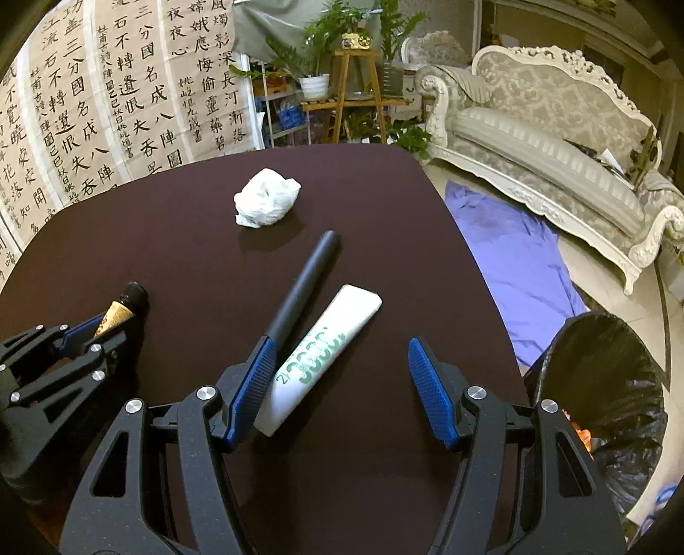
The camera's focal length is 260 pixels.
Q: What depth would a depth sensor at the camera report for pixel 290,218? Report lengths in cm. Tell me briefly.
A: From where the picture was taken, pixel 290,218 is about 20.7 cm away.
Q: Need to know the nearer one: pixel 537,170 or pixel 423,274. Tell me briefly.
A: Of pixel 537,170 and pixel 423,274, the one in front from the camera's view is pixel 423,274.
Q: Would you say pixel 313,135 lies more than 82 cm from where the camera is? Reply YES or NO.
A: YES
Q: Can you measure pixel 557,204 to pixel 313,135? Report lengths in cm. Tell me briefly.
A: The estimated distance from pixel 313,135 to pixel 557,204 is 149.3 cm.
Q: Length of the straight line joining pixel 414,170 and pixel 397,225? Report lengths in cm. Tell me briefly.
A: In the real scene, pixel 414,170 and pixel 397,225 are separated by 10.6 cm, point to point.
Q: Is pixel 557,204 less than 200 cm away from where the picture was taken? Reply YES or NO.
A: YES
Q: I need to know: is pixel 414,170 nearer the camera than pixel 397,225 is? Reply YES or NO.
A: NO
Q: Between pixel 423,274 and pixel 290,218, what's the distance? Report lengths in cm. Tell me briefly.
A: Taking depth into account, pixel 423,274 and pixel 290,218 are 11.3 cm apart.
